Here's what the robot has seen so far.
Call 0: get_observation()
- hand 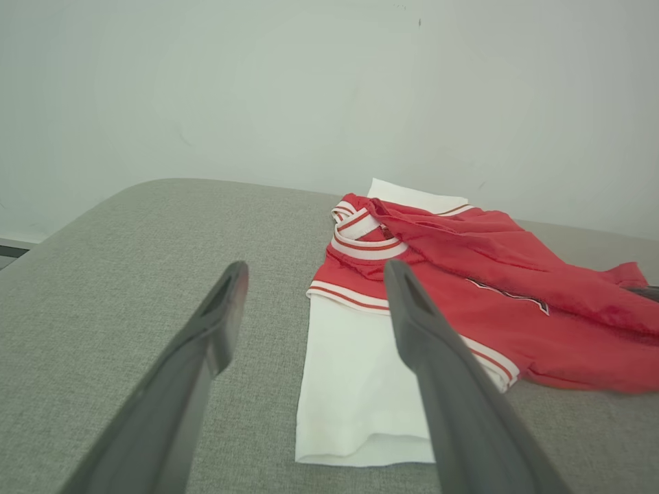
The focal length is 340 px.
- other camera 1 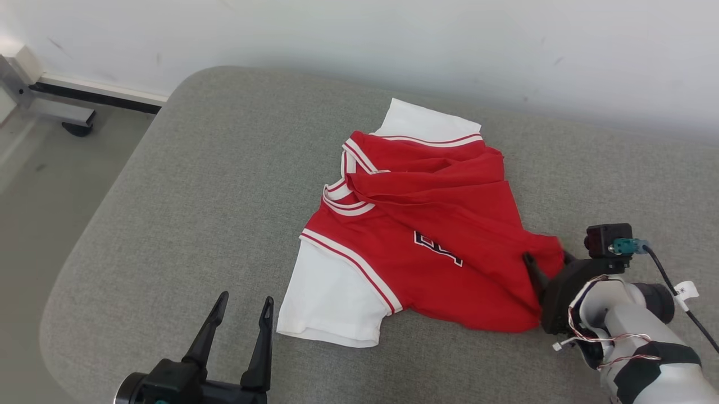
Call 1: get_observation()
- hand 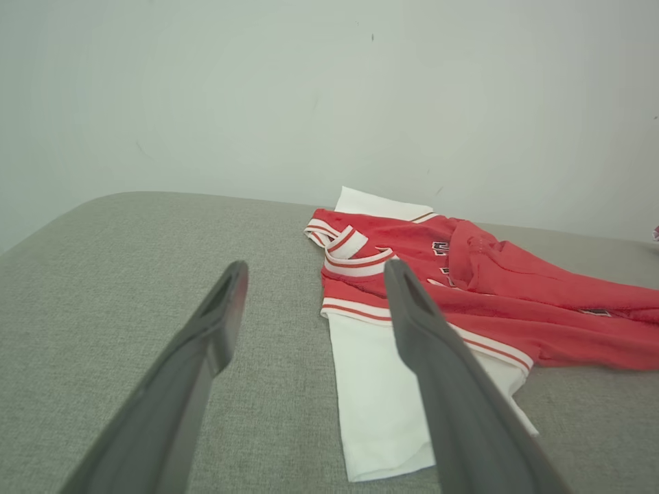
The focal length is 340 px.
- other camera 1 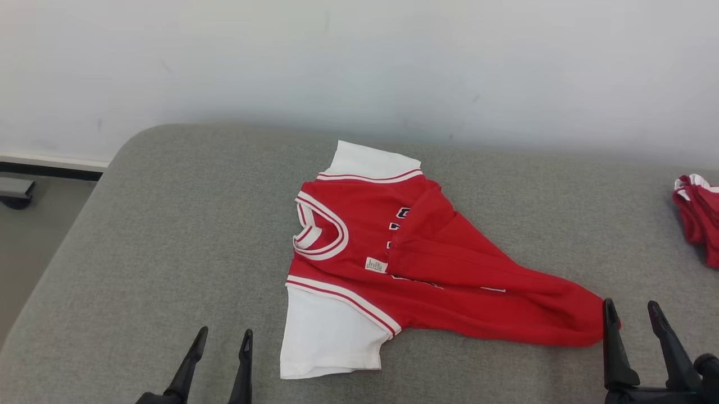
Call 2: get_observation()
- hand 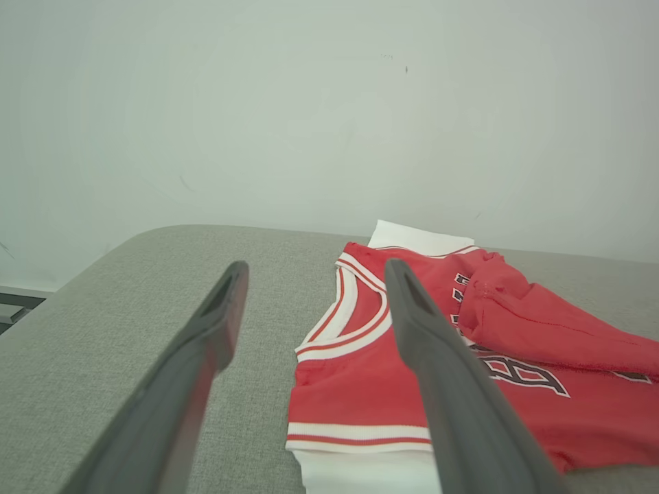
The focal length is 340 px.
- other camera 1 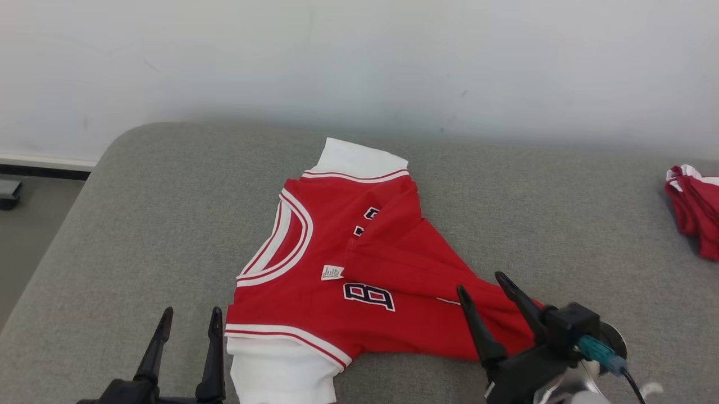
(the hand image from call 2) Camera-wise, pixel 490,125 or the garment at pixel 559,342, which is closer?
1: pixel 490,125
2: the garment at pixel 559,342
2

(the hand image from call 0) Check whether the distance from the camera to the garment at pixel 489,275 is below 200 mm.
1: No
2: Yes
1

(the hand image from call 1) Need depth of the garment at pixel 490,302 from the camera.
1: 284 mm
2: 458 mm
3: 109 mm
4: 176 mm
1

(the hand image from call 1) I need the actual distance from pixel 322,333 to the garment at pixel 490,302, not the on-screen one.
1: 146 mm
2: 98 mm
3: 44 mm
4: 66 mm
1

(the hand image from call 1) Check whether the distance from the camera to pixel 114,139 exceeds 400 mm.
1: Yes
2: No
1

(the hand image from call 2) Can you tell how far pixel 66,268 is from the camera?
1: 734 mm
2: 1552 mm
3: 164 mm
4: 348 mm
1

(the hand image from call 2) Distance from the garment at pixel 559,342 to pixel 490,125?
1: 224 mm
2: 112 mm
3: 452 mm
3

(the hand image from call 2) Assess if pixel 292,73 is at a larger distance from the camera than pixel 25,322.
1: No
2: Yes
2

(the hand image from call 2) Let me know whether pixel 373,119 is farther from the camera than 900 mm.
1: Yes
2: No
2

